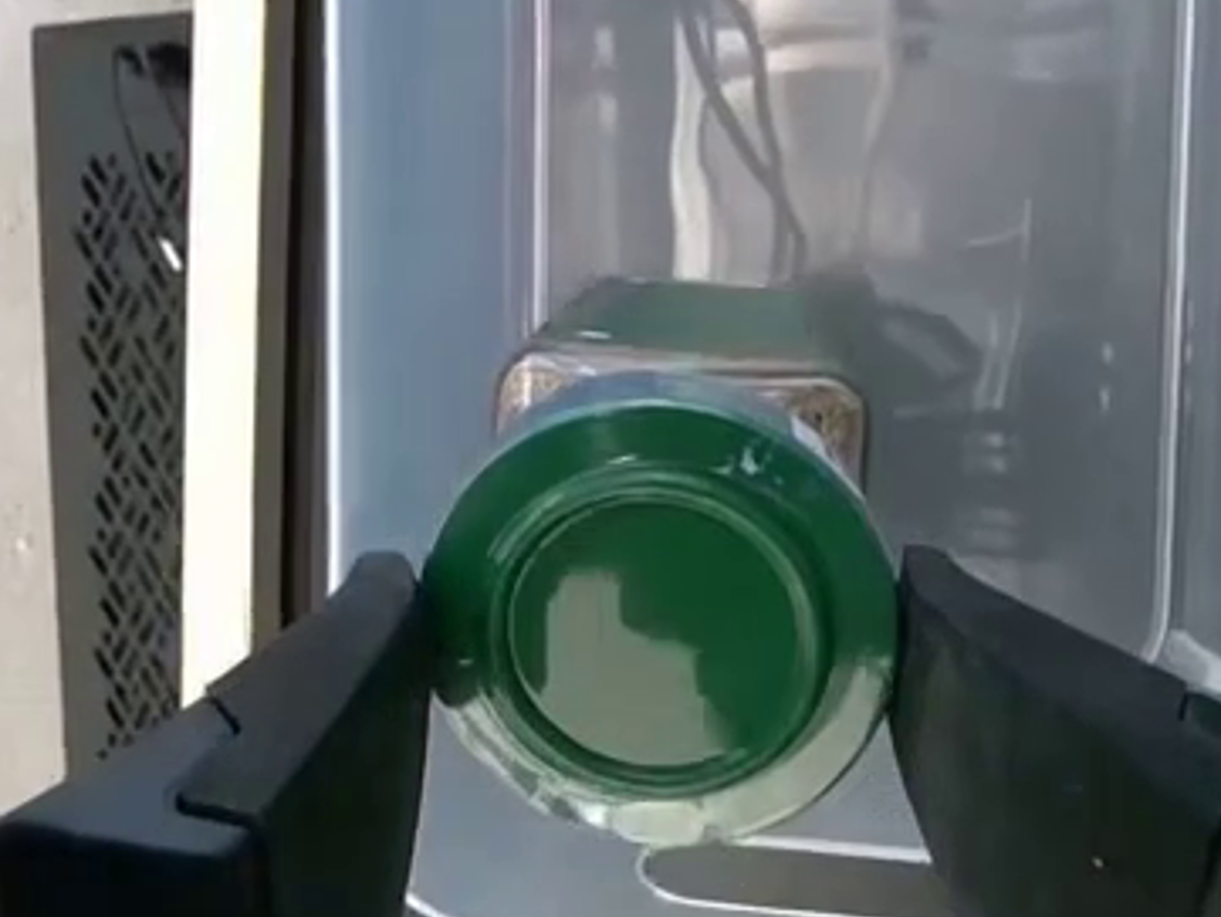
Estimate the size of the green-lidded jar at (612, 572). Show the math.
Physical size: about 4.1 cm
Endpoints: (480, 474), (858, 753)
Size in the image = sqrt((858 - 480)^2 + (753 - 474)^2) = 470 px
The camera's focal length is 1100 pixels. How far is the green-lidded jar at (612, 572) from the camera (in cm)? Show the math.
Depth = focal length * physical size / size in the image = 1100 * 4.1 / 470 = 9.6 cm
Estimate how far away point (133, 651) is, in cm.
57.7
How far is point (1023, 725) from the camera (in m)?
0.077
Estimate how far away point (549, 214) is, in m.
0.208
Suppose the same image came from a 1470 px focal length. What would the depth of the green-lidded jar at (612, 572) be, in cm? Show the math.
Depth = focal length * physical size / size in the image = 1470 * 4.1 / 470 = 12.8 cm
